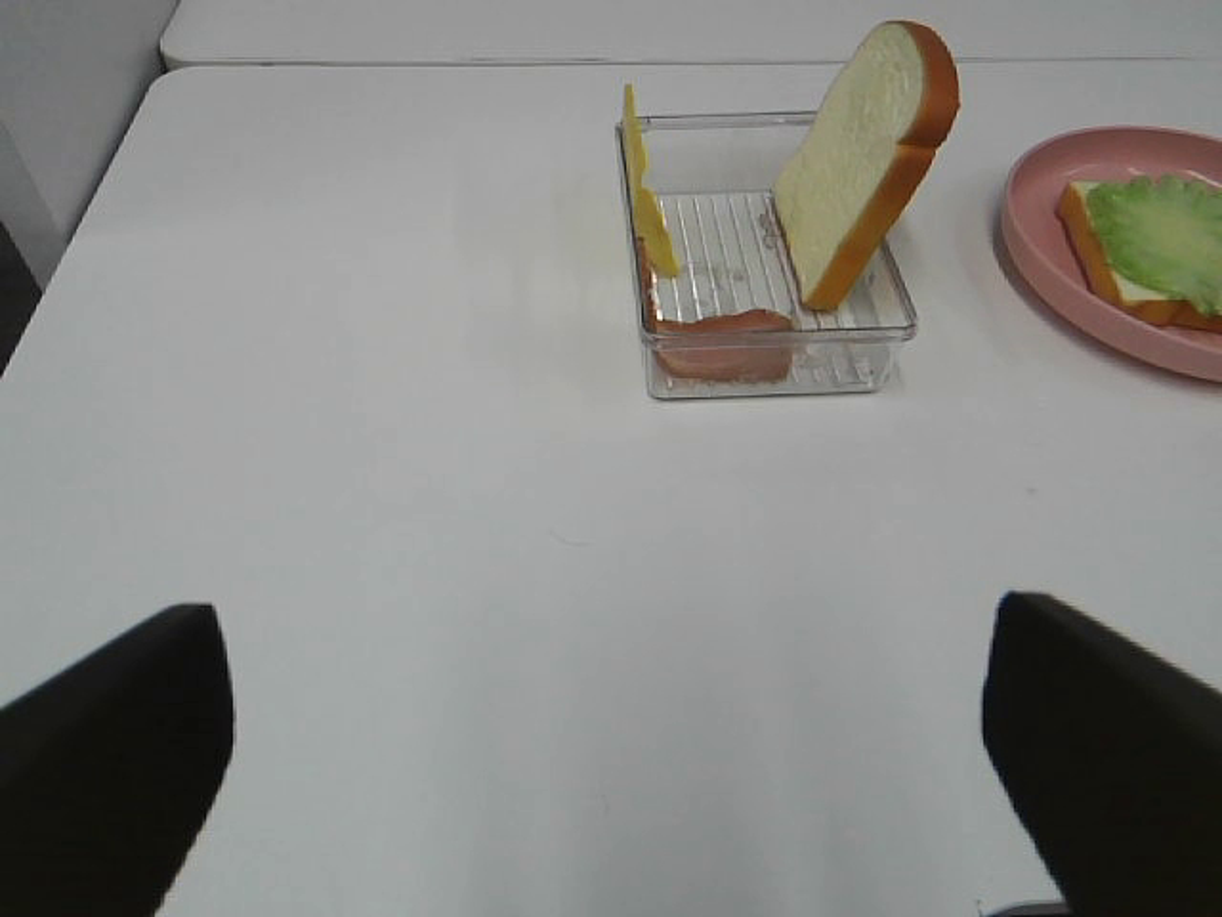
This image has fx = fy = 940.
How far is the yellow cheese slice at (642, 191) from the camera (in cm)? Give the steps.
True size ≈ 9.2 cm
Endpoints: (622, 115), (665, 276)
Apparent size = √((665 − 622)² + (276 − 115)²) = 167 px
Depth = focal length × true size ÷ apparent size = 940 × 9.2 ÷ 167 = 51.8 cm
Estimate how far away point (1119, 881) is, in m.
0.095
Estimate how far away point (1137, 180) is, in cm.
56.2
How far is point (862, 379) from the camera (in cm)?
48.1
